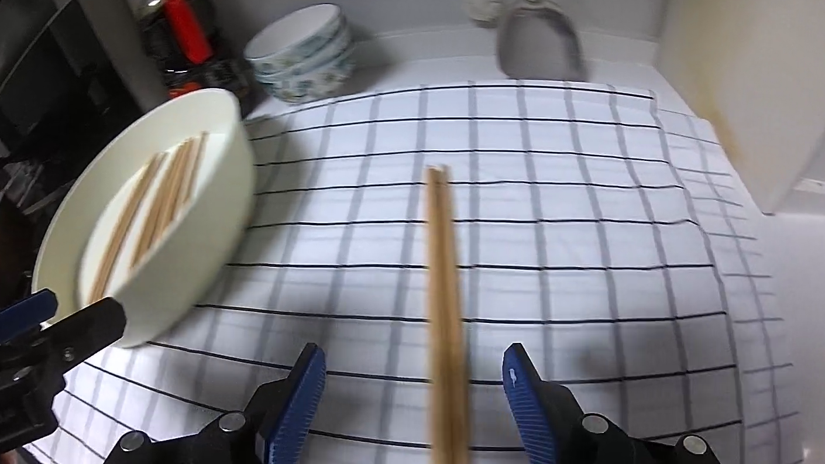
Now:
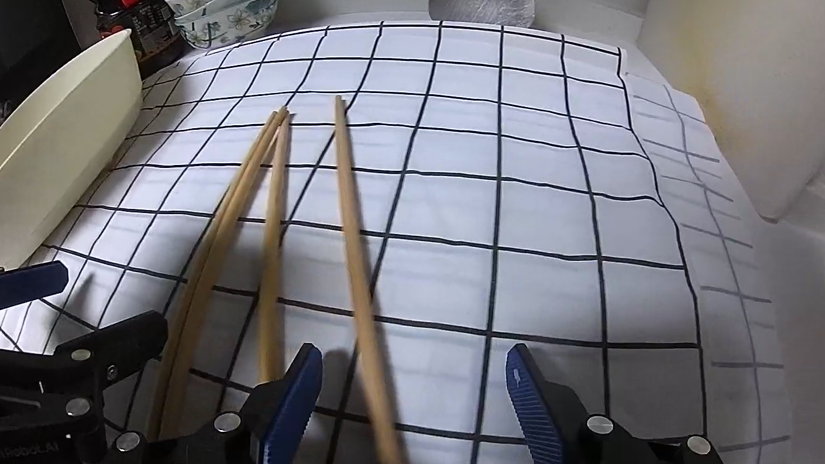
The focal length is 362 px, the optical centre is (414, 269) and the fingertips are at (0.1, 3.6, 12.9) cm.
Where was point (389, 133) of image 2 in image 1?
[506, 188]
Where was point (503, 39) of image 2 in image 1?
[567, 94]
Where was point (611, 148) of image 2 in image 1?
[659, 183]
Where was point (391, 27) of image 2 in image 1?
[479, 87]
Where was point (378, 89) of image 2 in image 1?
[487, 148]
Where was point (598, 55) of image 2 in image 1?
[639, 101]
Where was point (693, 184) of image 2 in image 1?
[712, 200]
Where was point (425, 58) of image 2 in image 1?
[513, 116]
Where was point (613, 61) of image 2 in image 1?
[650, 104]
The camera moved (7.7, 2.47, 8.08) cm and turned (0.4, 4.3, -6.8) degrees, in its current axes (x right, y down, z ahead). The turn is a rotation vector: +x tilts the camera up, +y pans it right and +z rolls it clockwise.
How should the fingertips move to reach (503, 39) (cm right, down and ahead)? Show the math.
Match in image 1: (567, 94)
Lens distortion: too large to triangulate
Depth by eye ≈ 22.4 cm
Right of the camera ≈ 6.7 cm
Down from the camera ≈ -17.2 cm
From the fingertips = (right, down, depth) - fingertips = (6.7, -17.2, 22.4) - (0.1, 3.6, 12.9) = (6.6, -20.8, 9.5) cm
Between the fingers? no
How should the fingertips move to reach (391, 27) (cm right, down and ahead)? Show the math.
Match in image 1: (479, 87)
Lens distortion: too large to triangulate
Depth by eye ≈ 23.7 cm
Right of the camera ≈ -1.8 cm
Down from the camera ≈ -19.0 cm
From the fingertips = (right, down, depth) - fingertips = (-1.8, -19.0, 23.7) - (0.1, 3.6, 12.9) = (-1.9, -22.6, 10.8) cm
Between the fingers? no
